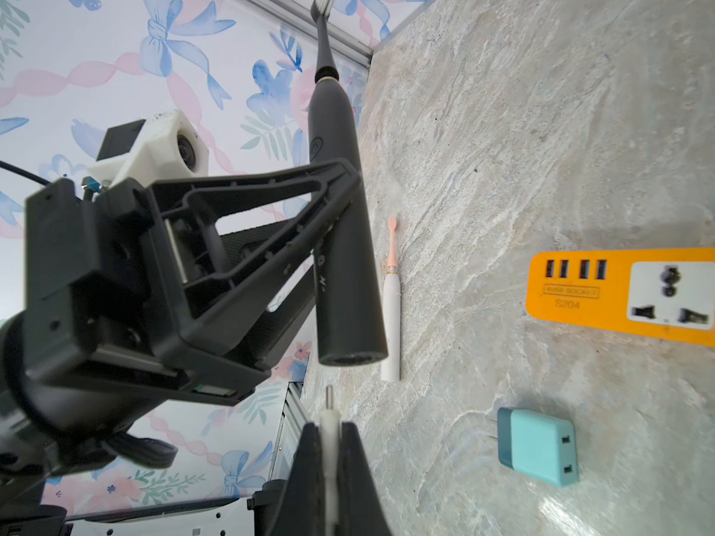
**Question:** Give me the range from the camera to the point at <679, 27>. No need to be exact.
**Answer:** Roughly 0.23 metres from the viewpoint.

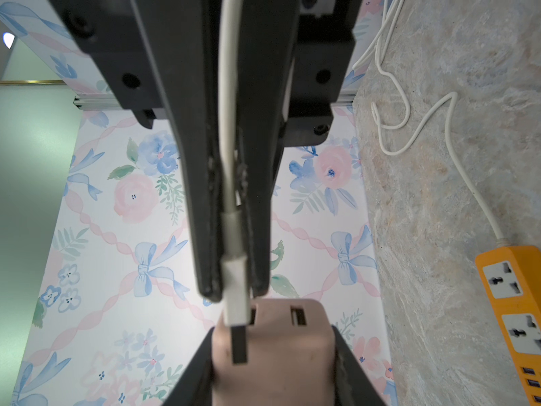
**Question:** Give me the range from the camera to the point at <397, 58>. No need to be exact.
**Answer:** Roughly 0.49 metres from the viewpoint.

